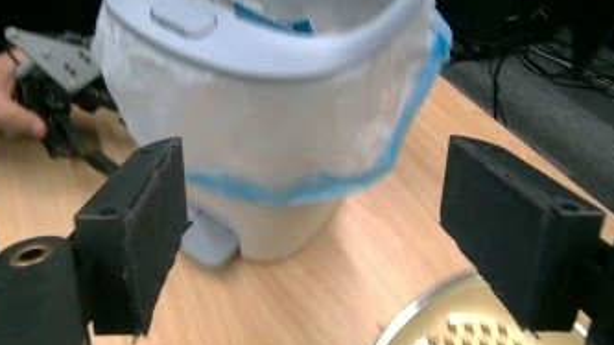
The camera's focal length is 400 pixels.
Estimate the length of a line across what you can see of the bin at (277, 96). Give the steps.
Real size ≈ 22.8 cm
Edges: (111, 94), (434, 79)
Size in pixels = sqrt((434 - 111)^2 + (94 - 79)^2) = 323 px
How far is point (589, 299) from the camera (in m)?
0.066
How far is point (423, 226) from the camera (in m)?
0.428
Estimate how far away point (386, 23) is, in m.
0.233
